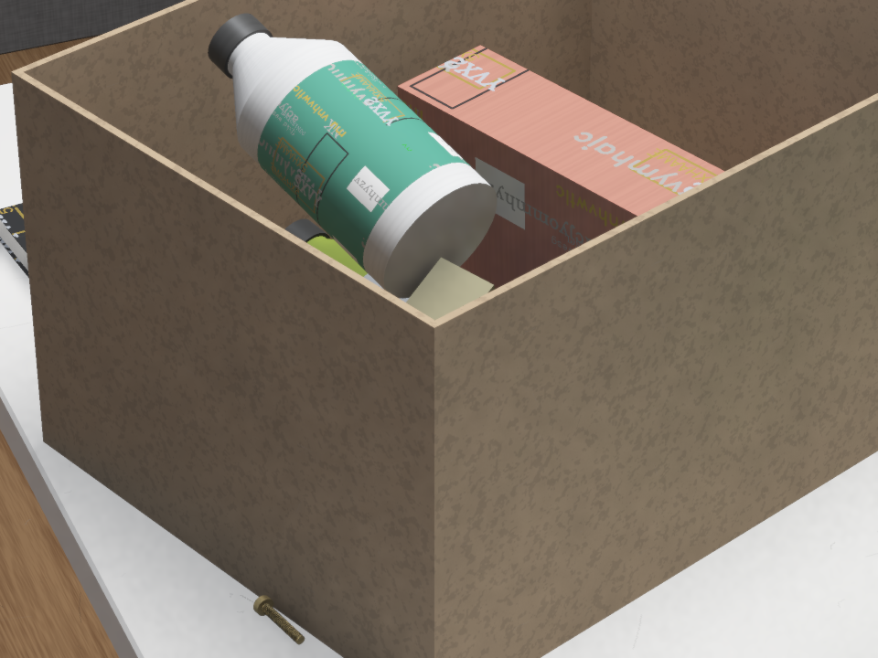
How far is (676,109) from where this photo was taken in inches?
68.86

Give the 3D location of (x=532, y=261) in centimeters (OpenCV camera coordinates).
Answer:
(4.8, -3.4, 158.0)

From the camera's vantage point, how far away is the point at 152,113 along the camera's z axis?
1.56 meters

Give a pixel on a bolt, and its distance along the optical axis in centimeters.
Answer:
[268,610], 148.8 centimeters

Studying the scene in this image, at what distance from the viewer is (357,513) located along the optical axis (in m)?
1.41

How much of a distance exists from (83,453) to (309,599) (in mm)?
177

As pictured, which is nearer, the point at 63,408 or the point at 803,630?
the point at 803,630

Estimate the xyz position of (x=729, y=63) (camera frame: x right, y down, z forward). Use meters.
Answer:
(0.159, -0.146, 1.701)

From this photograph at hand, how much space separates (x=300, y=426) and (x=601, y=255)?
6.43 inches

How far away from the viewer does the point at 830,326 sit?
5.000 feet

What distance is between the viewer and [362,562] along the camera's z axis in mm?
1423

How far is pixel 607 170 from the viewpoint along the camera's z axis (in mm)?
1533

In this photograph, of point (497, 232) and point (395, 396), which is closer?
point (395, 396)

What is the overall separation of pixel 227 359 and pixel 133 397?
0.10 metres

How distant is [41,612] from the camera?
2.90 m

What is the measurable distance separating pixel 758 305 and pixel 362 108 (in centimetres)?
21.1

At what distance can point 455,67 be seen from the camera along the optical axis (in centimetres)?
161.9

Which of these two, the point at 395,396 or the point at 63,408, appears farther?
the point at 63,408
